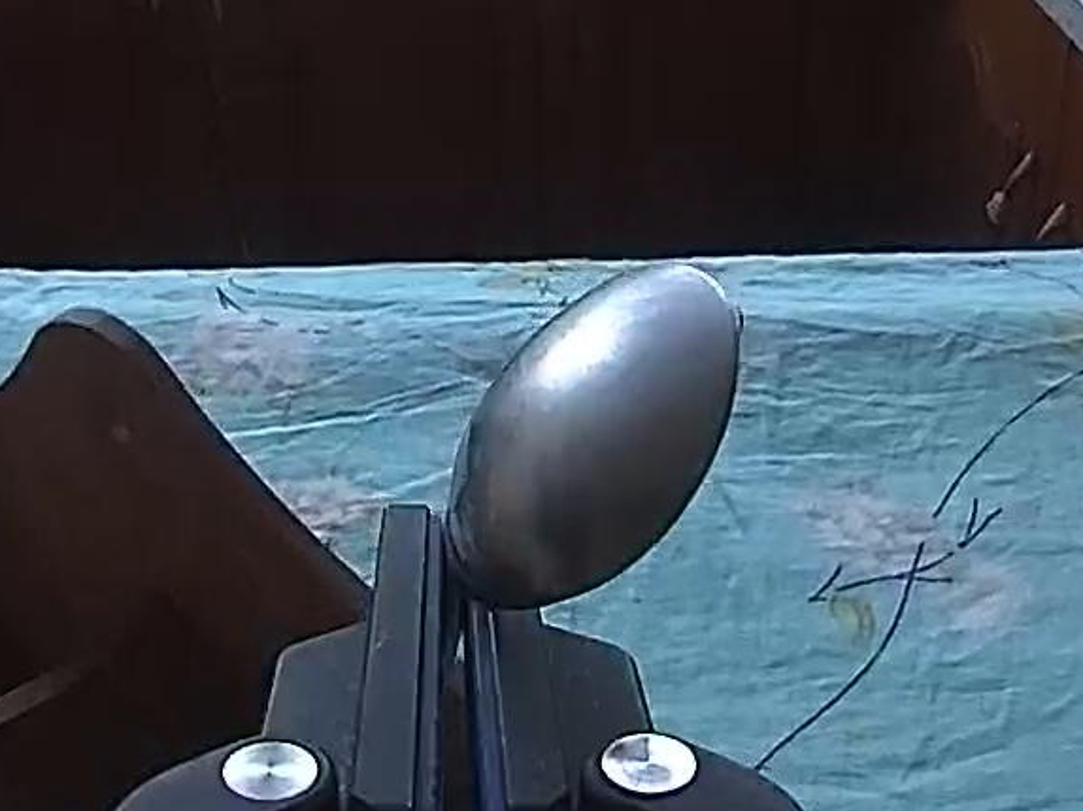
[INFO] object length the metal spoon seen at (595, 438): 3.6 centimetres
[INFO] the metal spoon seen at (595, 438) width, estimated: 2.1 centimetres
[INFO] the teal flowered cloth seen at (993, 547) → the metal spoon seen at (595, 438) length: 29.8 centimetres
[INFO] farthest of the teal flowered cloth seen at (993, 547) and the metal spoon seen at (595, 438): The teal flowered cloth
